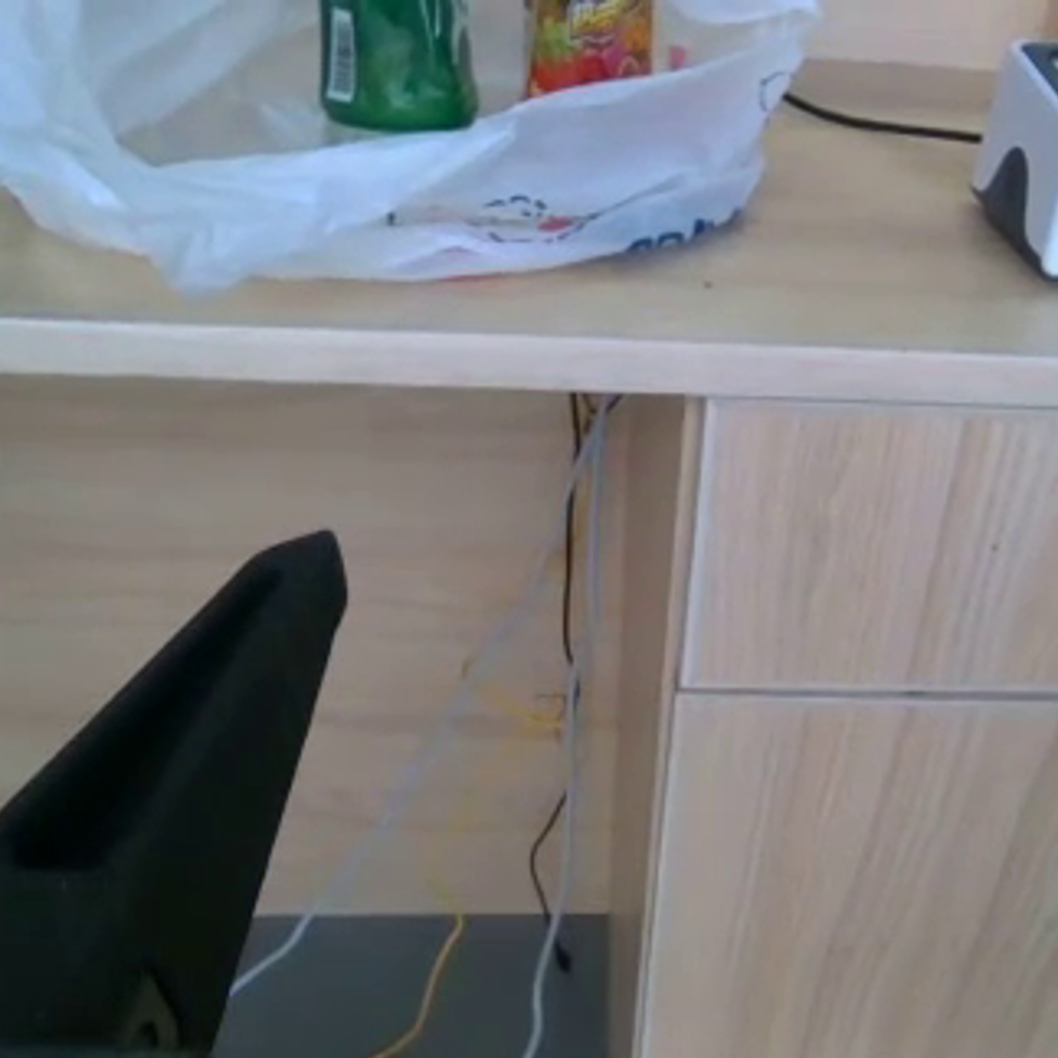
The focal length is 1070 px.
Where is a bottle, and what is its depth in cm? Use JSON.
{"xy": [397, 50], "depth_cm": 44.4}
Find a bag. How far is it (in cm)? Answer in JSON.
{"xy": [70, 93], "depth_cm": 31.3}
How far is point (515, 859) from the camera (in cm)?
122.5
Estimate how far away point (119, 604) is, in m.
0.987
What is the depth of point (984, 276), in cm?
41.2
